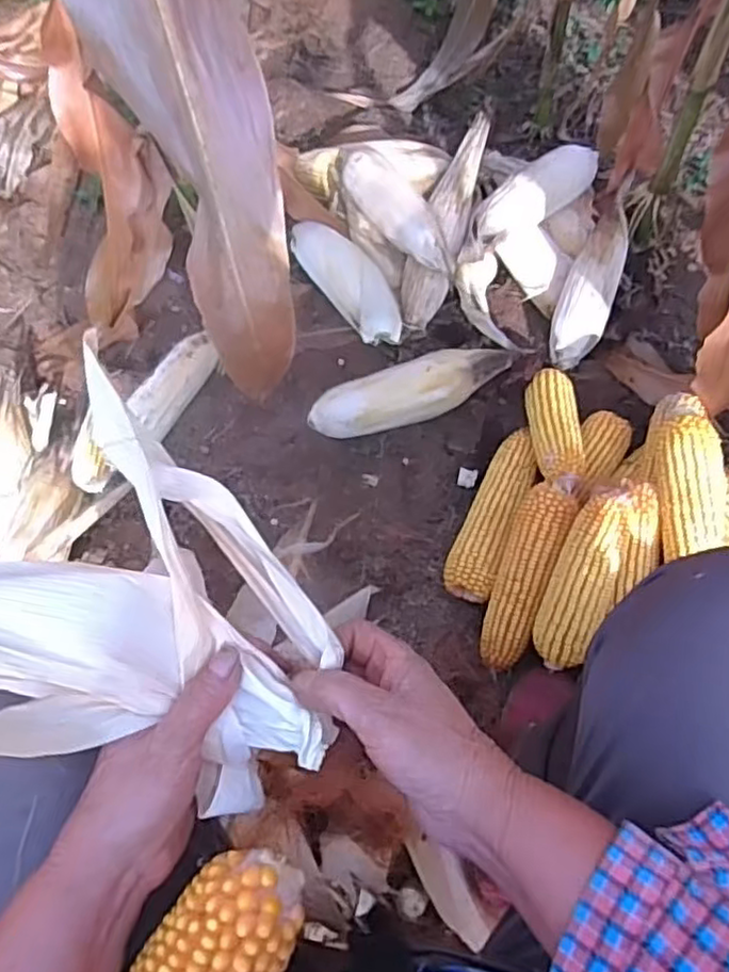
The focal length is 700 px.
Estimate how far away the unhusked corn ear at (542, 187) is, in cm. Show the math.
Edge pixels: (473, 232), (596, 151)
Physical size ≈ 20.7 cm
Size in pixels = √((596 - 473)² + (232 - 151)²) = 147 px
Depth = focal length × physical size / size in pixels = 700 × 20.7 / 147 = 98.6 cm
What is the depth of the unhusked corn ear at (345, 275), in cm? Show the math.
Edge pixels: (297, 223), (399, 343)
Physical size ≈ 22.1 cm
Size in pixels = √((399 - 297)² + (343 - 223)²) = 157 px
Depth = focal length × physical size / size in pixels = 700 × 22.1 / 157 = 98.5 cm
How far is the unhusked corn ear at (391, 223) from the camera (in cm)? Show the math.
Edge pixels: (362, 146), (448, 278)
Physical size ≈ 22.1 cm
Size in pixels = √((448 - 362)² + (278 - 146)²) = 158 px
Depth = focal length × physical size / size in pixels = 700 × 22.1 / 158 = 97.9 cm
